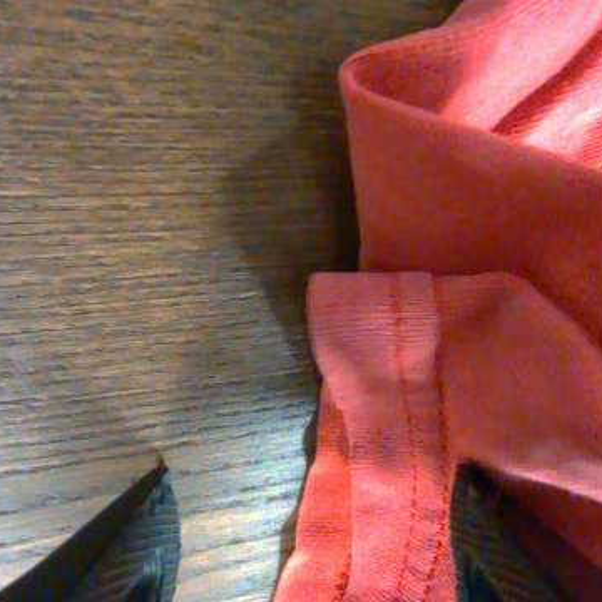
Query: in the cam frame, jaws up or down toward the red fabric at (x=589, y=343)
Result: up
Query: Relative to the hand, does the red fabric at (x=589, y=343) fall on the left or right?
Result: right
